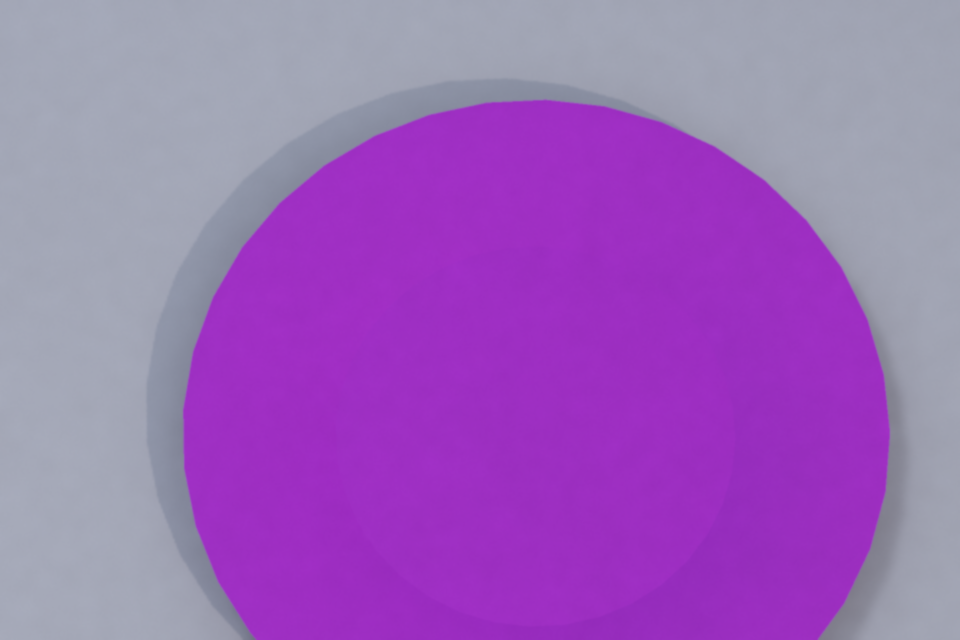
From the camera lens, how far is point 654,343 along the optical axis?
849mm

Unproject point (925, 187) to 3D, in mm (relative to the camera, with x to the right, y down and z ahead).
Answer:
(139, -41, 871)

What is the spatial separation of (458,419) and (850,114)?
0.160m

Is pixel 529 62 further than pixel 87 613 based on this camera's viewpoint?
Yes

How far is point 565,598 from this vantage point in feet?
2.694

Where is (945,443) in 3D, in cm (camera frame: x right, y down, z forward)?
(14.0, 3.7, 84.1)

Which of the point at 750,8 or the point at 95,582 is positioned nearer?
the point at 95,582

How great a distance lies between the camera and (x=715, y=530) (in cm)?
82.7

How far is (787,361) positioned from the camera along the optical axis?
0.840 m

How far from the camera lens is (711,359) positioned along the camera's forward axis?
0.847 meters

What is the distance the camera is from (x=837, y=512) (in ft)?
2.693

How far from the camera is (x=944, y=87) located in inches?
34.74

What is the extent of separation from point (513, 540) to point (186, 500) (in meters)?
0.099

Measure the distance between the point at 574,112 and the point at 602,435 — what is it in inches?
4.03

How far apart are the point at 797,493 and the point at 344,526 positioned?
0.134 metres

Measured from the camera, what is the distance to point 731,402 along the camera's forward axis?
33.15 inches
